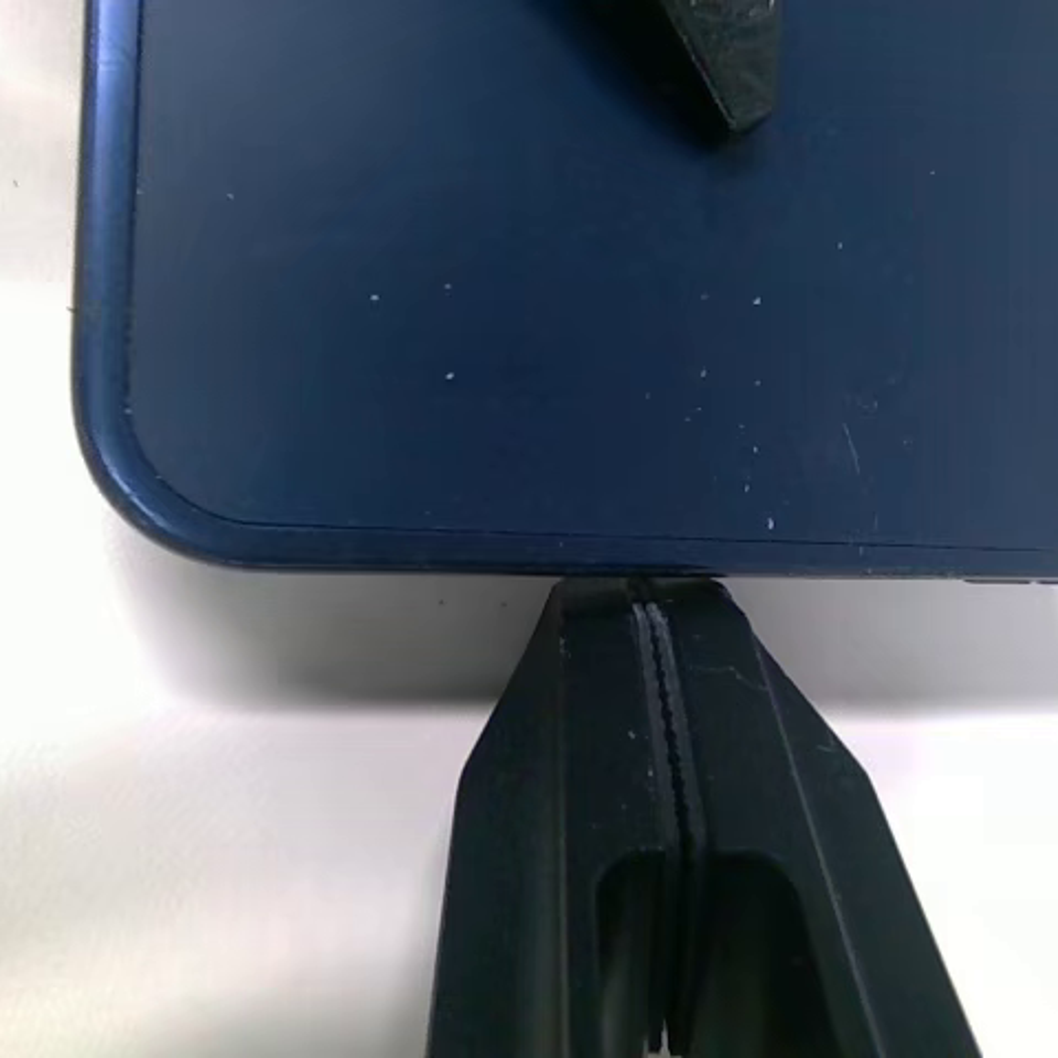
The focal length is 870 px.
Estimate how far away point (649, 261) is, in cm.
8.3
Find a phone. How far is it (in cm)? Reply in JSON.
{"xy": [430, 303], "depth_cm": 7.6}
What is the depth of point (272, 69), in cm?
7.2
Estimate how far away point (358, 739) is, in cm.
10.0
